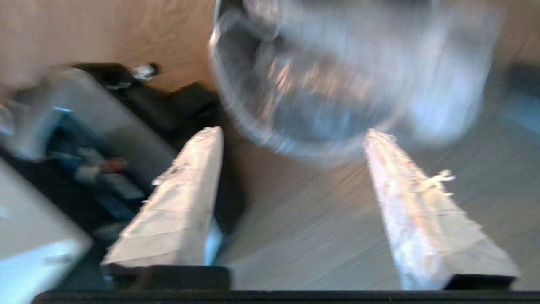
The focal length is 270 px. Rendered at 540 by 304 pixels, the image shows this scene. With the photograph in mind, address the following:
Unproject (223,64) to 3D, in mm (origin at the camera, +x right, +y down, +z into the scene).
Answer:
(-46, -87, 263)

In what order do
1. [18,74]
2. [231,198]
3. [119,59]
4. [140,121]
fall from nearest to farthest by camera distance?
[140,121] < [231,198] < [119,59] < [18,74]

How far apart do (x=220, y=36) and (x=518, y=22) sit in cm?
43.7

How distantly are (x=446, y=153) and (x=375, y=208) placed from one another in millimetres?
168

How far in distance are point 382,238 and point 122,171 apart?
524 mm

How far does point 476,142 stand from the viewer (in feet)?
1.541

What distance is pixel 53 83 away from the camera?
45.6cm

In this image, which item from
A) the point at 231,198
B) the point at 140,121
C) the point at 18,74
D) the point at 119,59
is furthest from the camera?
the point at 18,74

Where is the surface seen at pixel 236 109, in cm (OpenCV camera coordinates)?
(-3.6, -4.6, 27.8)

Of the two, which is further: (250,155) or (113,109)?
(250,155)

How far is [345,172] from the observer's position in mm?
566

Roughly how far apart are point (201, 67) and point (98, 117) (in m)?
0.251

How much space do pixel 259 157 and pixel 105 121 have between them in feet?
0.986

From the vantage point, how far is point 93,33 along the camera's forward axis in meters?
0.702

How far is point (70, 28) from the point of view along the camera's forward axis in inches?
28.48

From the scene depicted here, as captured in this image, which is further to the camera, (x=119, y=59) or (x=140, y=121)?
(x=119, y=59)

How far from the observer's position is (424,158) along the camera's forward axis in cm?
51.2

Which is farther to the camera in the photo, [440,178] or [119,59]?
[119,59]

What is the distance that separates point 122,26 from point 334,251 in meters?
0.724

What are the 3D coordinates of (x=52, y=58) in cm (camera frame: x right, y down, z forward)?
(-64.5, -28.3, 79.3)

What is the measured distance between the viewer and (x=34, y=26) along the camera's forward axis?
76.7cm

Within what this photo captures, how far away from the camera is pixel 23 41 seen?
31.81 inches

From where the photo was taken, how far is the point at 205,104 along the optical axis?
1.778 feet
